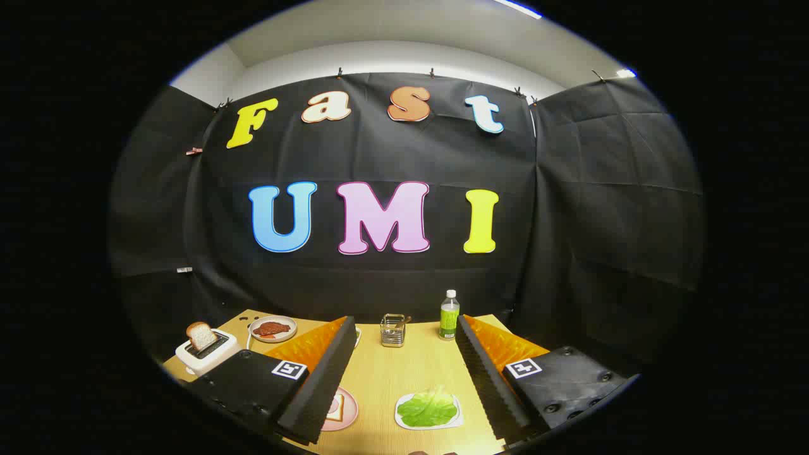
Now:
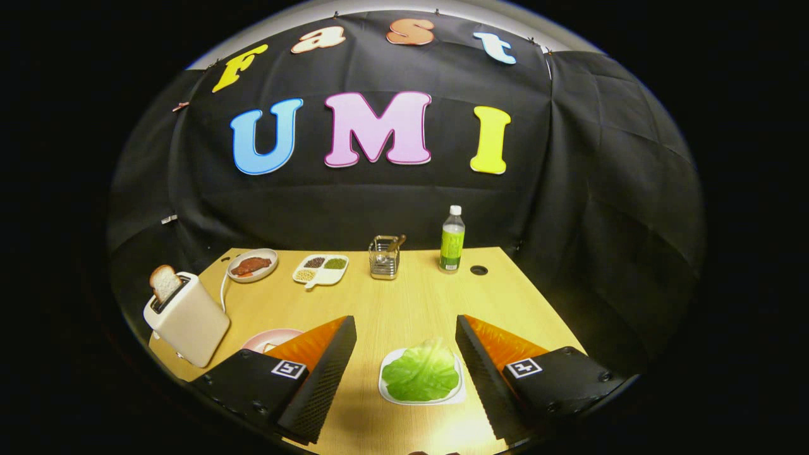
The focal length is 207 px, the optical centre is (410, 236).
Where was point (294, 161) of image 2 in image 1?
[310, 245]
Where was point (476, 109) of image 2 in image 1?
[468, 193]
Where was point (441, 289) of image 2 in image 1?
[441, 352]
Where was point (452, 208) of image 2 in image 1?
[448, 292]
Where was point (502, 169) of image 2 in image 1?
[491, 248]
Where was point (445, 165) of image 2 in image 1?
[442, 250]
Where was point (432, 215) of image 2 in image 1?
[432, 293]
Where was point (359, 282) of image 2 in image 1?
[372, 348]
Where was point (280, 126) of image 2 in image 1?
[296, 208]
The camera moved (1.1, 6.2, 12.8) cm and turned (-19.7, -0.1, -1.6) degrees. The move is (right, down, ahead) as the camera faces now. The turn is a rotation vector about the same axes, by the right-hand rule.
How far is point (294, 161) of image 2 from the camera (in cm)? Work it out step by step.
Same point in image 1: (310, 245)
Lens distortion: too large to triangulate
Estimated depth ≈ 59.1 cm
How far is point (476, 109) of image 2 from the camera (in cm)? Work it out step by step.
Same point in image 1: (468, 193)
Lens distortion: too large to triangulate
Estimated depth ≈ 59.1 cm
